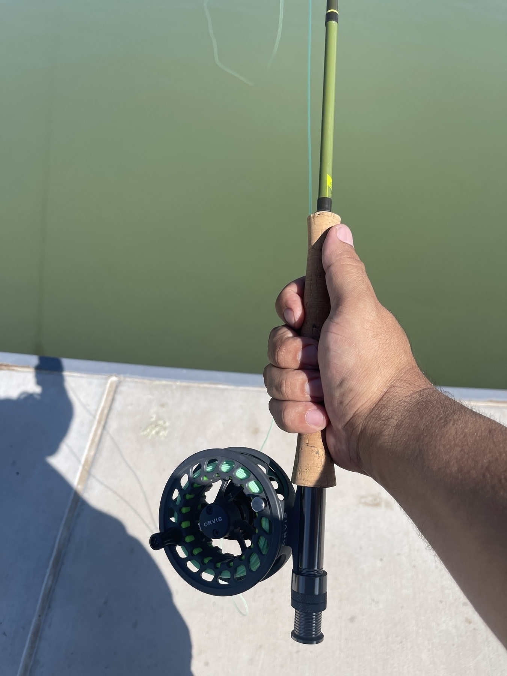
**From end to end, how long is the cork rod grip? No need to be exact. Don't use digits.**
nineteen centimetres

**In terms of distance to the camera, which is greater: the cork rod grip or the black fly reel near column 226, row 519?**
the cork rod grip

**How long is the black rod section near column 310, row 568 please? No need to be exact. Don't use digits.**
nine centimetres

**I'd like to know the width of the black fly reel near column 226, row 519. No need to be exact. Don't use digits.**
nine centimetres

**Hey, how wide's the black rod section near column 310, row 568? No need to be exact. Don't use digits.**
two centimetres

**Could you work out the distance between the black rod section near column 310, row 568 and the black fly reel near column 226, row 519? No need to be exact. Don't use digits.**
six centimetres

